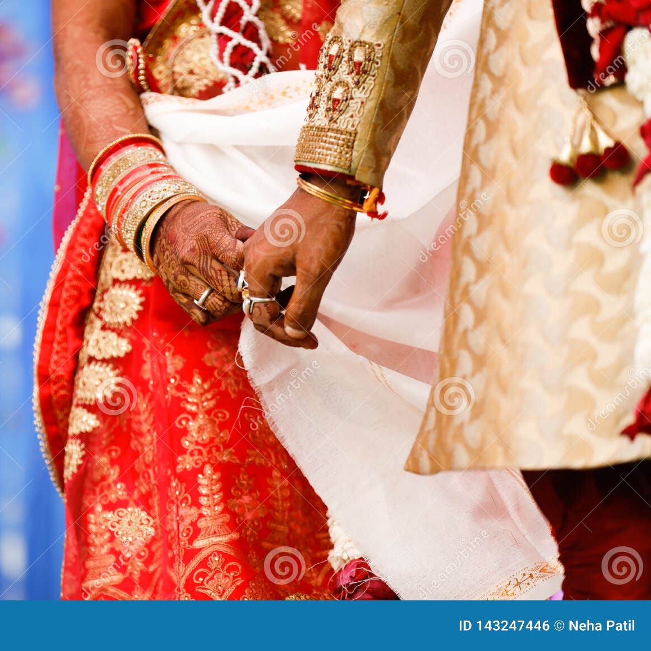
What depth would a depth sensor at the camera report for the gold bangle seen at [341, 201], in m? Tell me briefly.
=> Estimated at 1.15m.
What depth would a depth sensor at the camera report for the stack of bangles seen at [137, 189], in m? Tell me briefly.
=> Estimated at 1.32m.
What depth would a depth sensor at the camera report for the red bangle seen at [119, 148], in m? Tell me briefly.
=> Estimated at 1.37m.
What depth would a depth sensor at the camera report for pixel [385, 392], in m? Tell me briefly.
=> Estimated at 1.33m.
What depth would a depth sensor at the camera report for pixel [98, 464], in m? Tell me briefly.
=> Estimated at 1.41m.
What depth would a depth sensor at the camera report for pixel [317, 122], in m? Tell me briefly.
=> Estimated at 1.15m.
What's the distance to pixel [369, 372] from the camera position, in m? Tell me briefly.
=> Its depth is about 1.33m.
